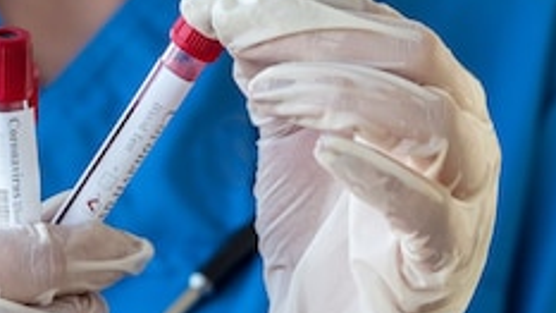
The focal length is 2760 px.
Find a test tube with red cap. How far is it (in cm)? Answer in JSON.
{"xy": [139, 125], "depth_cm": 88.4}
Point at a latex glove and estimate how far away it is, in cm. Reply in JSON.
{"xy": [354, 211], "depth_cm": 91.4}
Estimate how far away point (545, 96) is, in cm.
111.1
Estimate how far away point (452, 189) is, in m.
0.896
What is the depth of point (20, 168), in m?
0.887
